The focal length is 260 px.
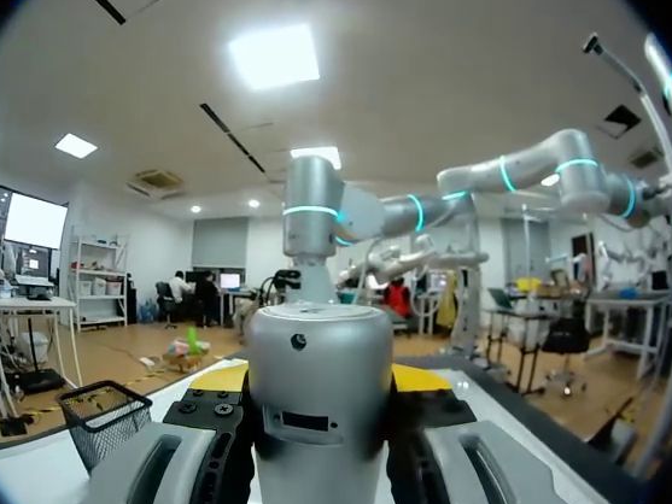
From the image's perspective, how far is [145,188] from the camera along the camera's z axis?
363.4cm

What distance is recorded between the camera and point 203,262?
5040 mm

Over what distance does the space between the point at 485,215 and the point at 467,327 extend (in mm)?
3579

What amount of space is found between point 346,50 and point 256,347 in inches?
84.17

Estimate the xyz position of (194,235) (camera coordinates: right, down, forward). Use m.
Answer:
(-3.155, -0.379, 5.112)

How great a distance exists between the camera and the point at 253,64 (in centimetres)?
147.6

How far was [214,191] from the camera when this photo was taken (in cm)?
413.7

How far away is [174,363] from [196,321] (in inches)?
109.49

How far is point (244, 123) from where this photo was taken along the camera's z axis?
238.9 cm

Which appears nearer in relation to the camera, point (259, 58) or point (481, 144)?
point (259, 58)

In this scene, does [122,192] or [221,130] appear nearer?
[221,130]

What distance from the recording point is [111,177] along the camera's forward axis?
9.629ft

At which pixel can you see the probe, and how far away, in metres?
[319, 417], 0.065 metres

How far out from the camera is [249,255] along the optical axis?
16.686 feet

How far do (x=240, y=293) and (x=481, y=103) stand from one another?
4639 millimetres

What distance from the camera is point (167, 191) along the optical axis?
3897 mm

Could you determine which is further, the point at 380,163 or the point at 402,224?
the point at 380,163

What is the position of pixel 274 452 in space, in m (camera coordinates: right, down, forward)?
(-0.020, 0.067, 0.064)
